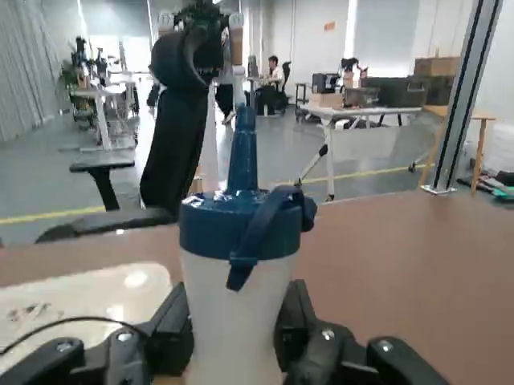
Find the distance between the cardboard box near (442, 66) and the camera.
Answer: Somewhere near 259.3 centimeters.
